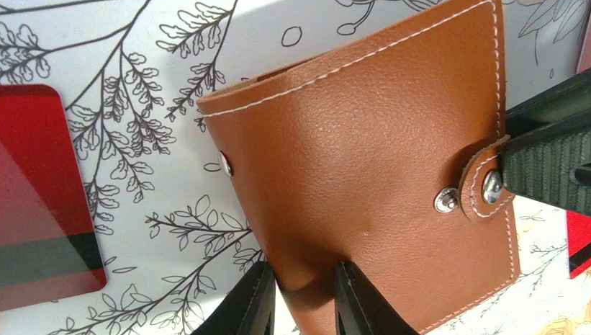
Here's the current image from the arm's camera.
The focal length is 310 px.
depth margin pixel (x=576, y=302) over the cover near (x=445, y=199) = 7.9 centimetres.
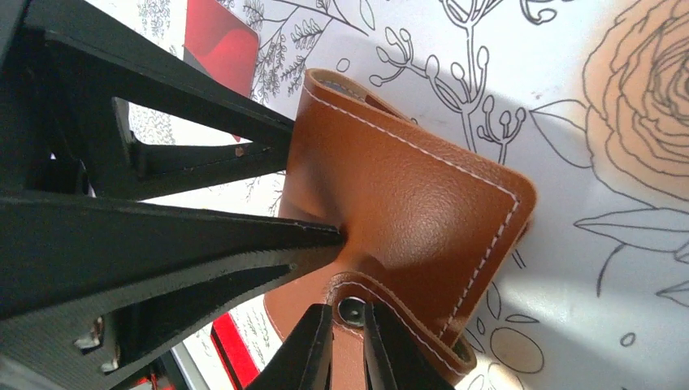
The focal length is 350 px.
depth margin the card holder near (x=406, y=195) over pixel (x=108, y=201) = 2.0 centimetres.
